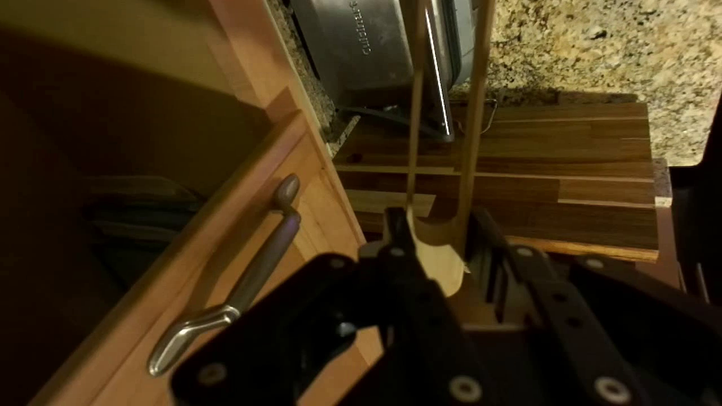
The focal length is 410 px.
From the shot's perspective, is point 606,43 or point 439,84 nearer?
point 439,84

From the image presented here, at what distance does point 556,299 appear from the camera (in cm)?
9.7

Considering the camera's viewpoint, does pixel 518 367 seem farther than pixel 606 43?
No

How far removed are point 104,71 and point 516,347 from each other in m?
0.34

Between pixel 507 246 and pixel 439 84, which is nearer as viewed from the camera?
pixel 507 246

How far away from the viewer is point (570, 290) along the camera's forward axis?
101 millimetres

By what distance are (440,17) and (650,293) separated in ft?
1.83

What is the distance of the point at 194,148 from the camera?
1.043 feet

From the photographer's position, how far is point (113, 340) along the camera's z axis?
6.51 inches

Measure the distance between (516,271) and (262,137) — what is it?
0.675 ft

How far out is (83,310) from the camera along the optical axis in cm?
44.6

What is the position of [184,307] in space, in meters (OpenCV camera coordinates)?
(-0.084, 0.048, 0.193)

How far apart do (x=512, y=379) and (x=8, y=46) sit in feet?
1.43

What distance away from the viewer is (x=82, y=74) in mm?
319

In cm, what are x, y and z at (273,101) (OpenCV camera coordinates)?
(-5.9, -6.7, 27.0)

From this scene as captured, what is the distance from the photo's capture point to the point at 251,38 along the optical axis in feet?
0.82

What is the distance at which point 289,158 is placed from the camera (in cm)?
25.6
